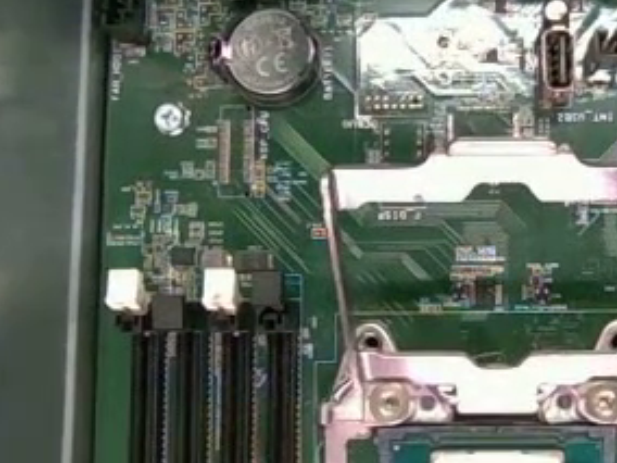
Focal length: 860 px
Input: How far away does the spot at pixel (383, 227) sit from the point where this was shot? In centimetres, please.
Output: 19.5 cm
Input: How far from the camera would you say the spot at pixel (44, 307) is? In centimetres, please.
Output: 19.0 cm
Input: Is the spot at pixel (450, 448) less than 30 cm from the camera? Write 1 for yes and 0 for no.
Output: 1
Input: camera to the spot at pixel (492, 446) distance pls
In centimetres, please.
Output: 18.2 cm
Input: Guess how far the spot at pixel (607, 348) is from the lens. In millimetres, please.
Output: 182 mm
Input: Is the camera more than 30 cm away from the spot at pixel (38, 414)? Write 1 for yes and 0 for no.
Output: 0
